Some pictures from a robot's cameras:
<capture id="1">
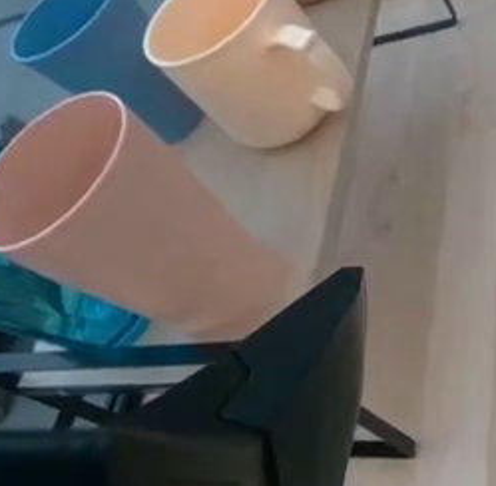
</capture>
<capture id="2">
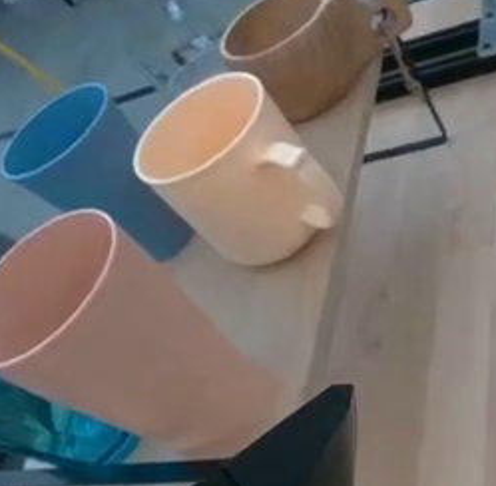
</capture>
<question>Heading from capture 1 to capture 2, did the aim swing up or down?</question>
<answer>up</answer>
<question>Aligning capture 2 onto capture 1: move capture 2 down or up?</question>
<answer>up</answer>
